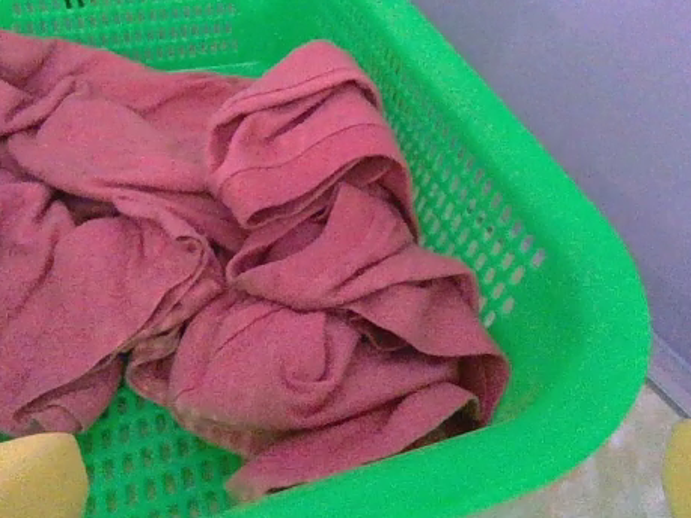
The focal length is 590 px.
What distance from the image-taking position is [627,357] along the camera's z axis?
0.503ft

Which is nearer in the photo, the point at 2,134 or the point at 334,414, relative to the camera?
the point at 334,414

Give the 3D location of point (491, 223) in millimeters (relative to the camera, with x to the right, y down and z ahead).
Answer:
(54, -13, 214)

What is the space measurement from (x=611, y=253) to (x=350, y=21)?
0.630 ft

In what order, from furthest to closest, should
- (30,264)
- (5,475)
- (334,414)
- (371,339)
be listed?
1. (30,264)
2. (371,339)
3. (334,414)
4. (5,475)

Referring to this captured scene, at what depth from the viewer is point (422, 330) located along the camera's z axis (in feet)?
0.68

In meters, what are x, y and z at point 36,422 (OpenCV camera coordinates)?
(-0.109, 0.058, 0.212)

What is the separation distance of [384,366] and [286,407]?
0.130ft

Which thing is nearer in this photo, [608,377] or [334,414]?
[608,377]

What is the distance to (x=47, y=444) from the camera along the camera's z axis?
0.09 metres

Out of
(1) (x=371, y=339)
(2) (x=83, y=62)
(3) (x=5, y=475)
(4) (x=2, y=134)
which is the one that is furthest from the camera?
(2) (x=83, y=62)

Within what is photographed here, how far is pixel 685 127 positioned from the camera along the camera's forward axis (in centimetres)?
27.5

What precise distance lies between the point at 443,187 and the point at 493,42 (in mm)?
172

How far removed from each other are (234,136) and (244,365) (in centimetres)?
9.6

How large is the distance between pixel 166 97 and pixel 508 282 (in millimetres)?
229

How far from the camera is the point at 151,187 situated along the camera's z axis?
261 millimetres

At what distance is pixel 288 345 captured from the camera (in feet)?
0.66

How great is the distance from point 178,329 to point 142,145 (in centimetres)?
10.9

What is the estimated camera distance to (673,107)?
0.907 ft

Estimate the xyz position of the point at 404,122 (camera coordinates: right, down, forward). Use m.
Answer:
(0.027, -0.063, 0.266)

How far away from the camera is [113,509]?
20.9 centimetres

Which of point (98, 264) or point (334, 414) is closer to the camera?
point (334, 414)

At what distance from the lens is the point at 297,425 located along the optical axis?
0.19 meters
